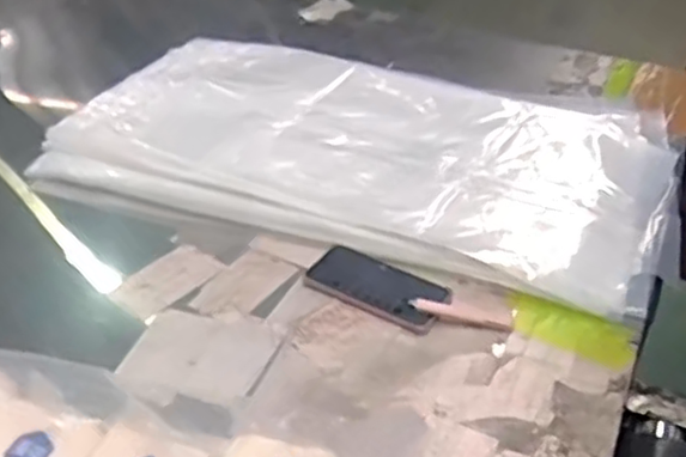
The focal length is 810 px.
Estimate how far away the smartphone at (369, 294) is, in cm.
95.7
